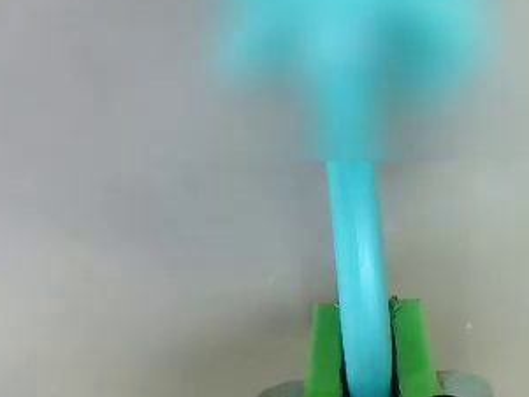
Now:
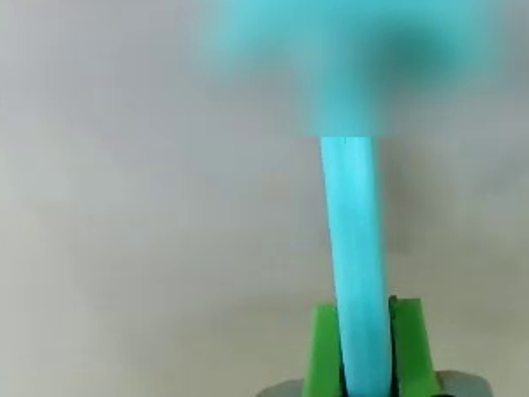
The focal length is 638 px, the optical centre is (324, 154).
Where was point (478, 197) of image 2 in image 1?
[65, 186]
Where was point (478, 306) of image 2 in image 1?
[89, 272]
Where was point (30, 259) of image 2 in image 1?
out of view
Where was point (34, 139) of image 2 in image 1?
out of view
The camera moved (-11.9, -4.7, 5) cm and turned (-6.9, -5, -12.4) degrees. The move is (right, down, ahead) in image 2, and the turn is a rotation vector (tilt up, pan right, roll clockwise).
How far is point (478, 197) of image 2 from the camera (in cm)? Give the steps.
In image 1: (65, 186)
Lens distortion: too large to triangulate
Depth by eye ≈ 18.1 cm
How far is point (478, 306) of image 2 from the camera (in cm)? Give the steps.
In image 1: (89, 272)
Lens distortion: too large to triangulate
Depth by eye ≈ 18.5 cm
